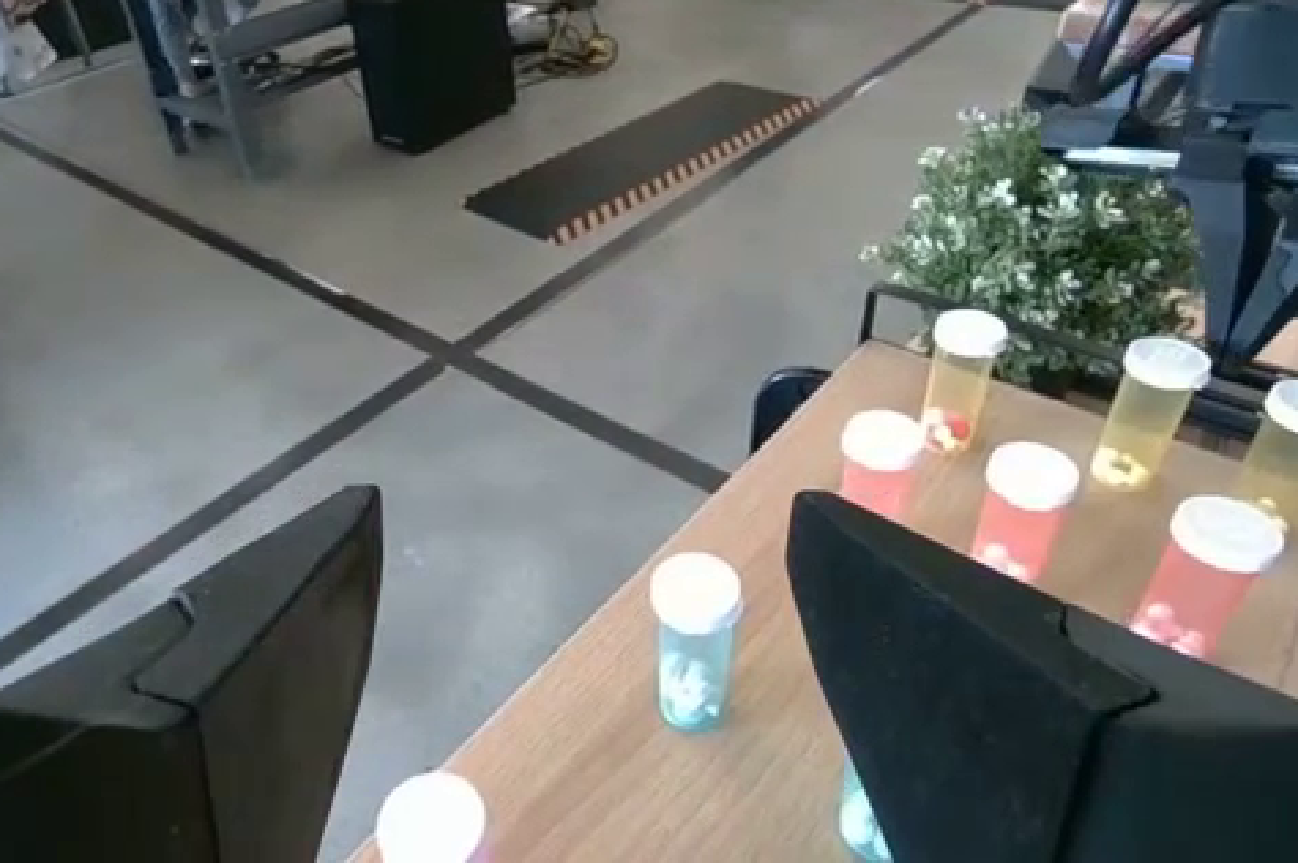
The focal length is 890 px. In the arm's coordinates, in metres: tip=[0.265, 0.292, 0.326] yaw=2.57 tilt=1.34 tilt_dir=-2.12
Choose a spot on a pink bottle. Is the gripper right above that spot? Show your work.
Pink bottle: at (1222, 547)
Where the gripper would land: below the image
Gap right in the image: about 0.189 m
Gap up in the image: about 0.112 m
Image right, in the arm's axes = (cos(yaw), sin(yaw)) = (cos(2.57), sin(2.57)) = (-0.841, 0.541)
Image up, in the arm's axes = (-sin(yaw), cos(yaw)) = (-0.541, -0.841)
Move = gap right * image right + gap up * image up = 0.189 * (-0.841, 0.541) + 0.112 * (-0.541, -0.841) = (-0.220, 0.008) m
Target = tip + move = (0.265, 0.292) + (-0.220, 0.008) = (0.045, 0.300) m
Length of the move = sqrt((-0.220)^2 + 0.008^2) = 0.220 m
Lined up (within 0.02 m)? 0.220 >= 0.02, so no
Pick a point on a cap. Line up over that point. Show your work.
Cap: at (1028, 471)
Where the gripper would land: below the image
Gap right in the image: about 0.157 m
Gap up in the image: about 0.163 m
Image right, in the arm's axes = (cos(yaw), sin(yaw)) = (cos(2.57), sin(2.57)) = (-0.841, 0.541)
Image up, in the arm's axes = (-sin(yaw), cos(yaw)) = (-0.541, -0.841)
Move = gap right * image right + gap up * image up = 0.157 * (-0.841, 0.541) + 0.163 * (-0.541, -0.841) = (-0.220, -0.052) m
Target = tip + move = (0.265, 0.292) + (-0.220, -0.052) = (0.045, 0.240) m
Length of the move = sqrt((-0.220)^2 + (-0.052)^2) = 0.226 m
Lined up before moving (within 0.02 m)? 0.226 >= 0.02, so no
